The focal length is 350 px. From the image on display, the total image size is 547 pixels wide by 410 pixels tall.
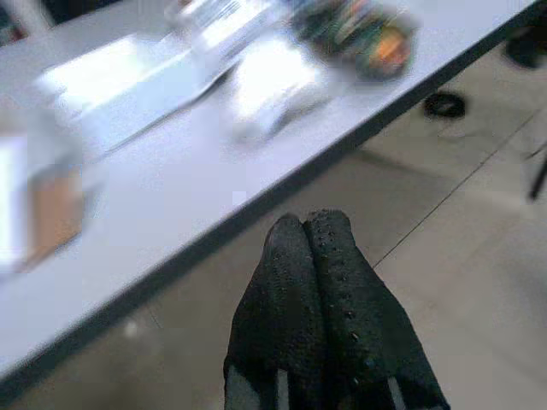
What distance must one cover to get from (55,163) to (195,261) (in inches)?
6.48

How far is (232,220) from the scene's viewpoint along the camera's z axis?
0.20 m

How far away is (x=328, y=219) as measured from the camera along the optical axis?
8.7 cm

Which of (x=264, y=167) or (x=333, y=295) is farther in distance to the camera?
(x=264, y=167)

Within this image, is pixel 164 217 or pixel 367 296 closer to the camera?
pixel 367 296

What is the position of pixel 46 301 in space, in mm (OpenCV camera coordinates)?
(-116, 49, 174)

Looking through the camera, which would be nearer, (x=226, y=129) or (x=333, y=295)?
(x=333, y=295)

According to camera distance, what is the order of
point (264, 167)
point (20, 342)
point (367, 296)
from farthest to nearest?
point (264, 167) → point (20, 342) → point (367, 296)

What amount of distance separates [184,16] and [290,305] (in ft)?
1.03

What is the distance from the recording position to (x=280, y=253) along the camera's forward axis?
0.07m

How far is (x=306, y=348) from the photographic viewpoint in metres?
0.06

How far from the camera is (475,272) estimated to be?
0.88 meters

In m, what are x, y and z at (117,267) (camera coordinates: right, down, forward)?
(-0.083, 0.033, 0.181)

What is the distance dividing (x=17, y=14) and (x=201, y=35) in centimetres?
94.9

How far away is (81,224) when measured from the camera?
0.696ft

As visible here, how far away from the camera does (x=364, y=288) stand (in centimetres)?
6.5

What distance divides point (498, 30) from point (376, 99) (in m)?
0.15

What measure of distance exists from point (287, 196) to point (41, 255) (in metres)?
0.15

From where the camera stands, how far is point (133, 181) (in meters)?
0.23

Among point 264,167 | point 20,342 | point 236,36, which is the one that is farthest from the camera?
point 236,36

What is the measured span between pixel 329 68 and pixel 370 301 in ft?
0.82

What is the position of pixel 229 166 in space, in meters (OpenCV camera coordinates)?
(-0.030, -0.026, 0.225)

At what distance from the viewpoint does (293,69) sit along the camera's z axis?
0.783 feet
